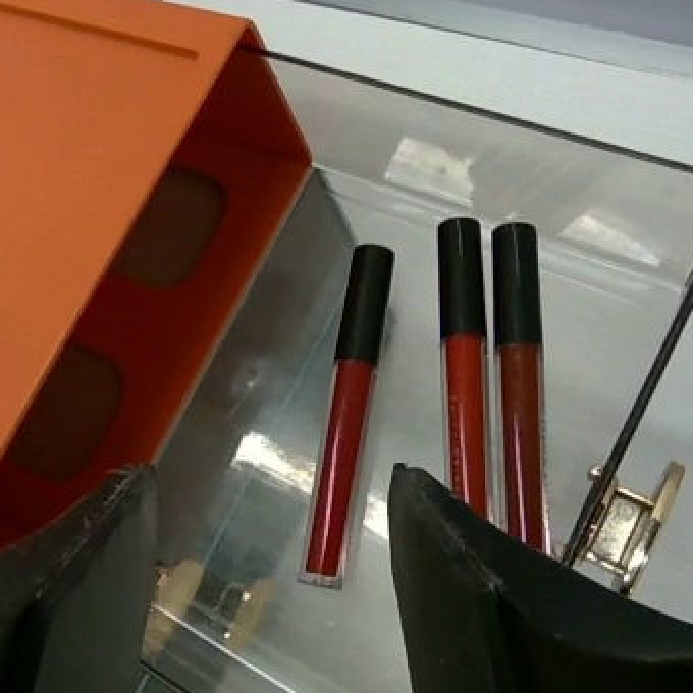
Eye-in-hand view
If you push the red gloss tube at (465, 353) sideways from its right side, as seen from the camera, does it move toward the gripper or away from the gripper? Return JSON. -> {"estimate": "toward the gripper"}
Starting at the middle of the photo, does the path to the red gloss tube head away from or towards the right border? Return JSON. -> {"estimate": "towards"}
